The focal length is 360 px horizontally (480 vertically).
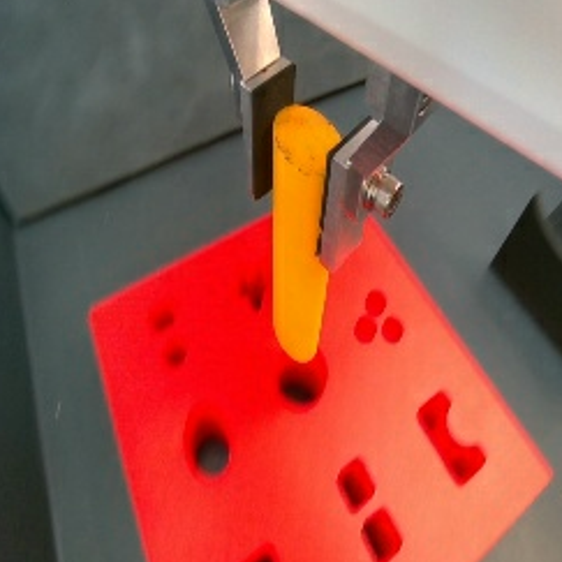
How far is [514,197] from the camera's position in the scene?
15.99 inches

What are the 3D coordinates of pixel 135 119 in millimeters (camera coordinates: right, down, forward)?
(-155, -129, 383)

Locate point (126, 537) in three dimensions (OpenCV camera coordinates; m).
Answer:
(-0.105, 0.131, 0.242)

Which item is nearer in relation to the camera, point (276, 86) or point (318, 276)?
point (276, 86)

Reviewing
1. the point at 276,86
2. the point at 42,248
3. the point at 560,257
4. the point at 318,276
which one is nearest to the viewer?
the point at 276,86

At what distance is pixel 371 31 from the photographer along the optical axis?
0.074 meters

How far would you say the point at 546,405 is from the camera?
0.980 feet

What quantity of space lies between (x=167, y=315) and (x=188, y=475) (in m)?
0.097

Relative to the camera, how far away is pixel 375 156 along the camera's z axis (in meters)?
0.108

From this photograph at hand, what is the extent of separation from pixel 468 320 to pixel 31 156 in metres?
0.435

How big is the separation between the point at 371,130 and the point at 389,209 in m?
0.021

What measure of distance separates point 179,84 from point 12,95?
6.14 inches

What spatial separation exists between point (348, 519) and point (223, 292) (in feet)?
0.470

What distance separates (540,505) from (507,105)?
291 millimetres

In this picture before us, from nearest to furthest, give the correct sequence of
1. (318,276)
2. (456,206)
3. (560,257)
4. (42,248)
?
(318,276)
(560,257)
(42,248)
(456,206)

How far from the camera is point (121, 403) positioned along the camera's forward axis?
0.233m

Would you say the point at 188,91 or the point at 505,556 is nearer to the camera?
the point at 505,556

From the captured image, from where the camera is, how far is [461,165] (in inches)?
16.75

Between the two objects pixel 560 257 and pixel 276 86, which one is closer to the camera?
pixel 276 86

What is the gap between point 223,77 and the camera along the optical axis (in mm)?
412

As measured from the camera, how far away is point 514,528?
0.256 m

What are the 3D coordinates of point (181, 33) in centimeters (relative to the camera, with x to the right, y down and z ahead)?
(-10.7, -20.0, 38.8)

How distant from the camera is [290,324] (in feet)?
0.608
